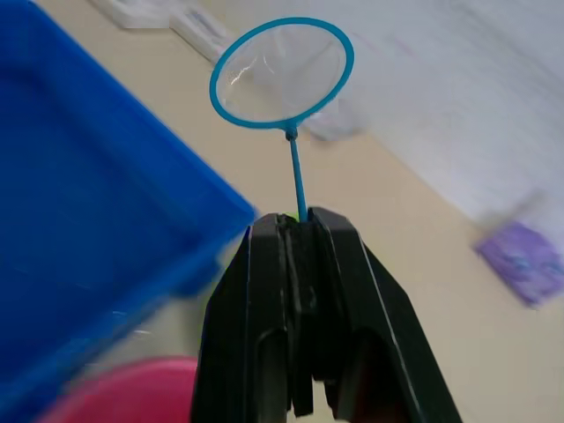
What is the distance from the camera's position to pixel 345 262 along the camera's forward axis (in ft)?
0.217

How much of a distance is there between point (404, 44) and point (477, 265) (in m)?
0.442

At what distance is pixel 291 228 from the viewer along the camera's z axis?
78mm

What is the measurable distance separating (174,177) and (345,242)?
0.758 feet

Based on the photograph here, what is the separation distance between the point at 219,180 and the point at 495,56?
61.2 cm

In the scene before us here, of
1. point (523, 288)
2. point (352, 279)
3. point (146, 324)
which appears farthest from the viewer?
point (523, 288)

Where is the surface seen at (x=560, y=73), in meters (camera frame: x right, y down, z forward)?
(0.475, -0.229, 0.579)

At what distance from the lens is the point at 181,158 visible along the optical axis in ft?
0.870

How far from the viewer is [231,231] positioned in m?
0.245

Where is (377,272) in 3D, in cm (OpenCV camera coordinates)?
(1.9, 1.2, 6.7)

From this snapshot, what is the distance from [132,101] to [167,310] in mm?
164

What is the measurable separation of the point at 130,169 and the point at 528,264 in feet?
1.891

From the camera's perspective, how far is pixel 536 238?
1.870ft

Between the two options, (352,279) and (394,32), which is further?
(394,32)

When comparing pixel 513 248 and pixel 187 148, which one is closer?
pixel 187 148

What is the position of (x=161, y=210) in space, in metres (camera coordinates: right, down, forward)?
(-0.097, 0.001, 0.278)

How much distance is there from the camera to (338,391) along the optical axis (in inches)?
2.58

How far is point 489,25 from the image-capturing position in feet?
1.968

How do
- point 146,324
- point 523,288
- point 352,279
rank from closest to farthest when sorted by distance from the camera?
point 352,279, point 146,324, point 523,288

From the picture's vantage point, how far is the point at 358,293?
61 mm

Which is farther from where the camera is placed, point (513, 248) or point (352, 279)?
point (513, 248)

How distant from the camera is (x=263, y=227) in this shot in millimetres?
77

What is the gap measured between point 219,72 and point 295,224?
0.140 m
